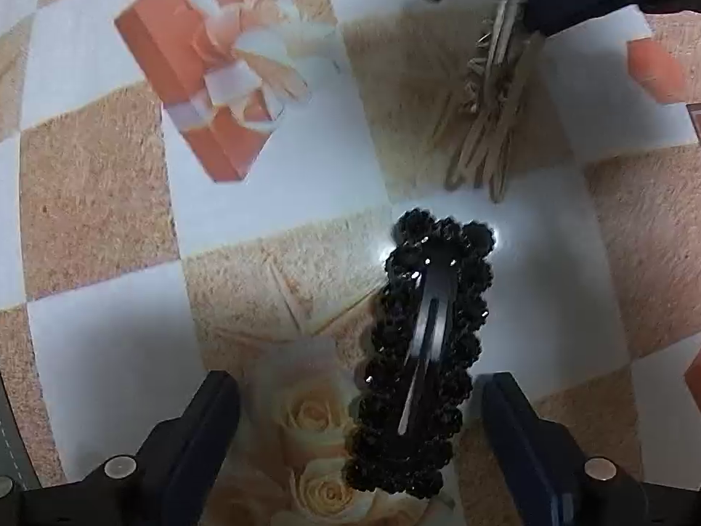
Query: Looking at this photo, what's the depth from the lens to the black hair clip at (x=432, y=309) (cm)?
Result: 11.8 cm
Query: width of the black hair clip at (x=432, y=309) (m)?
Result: 0.027 m
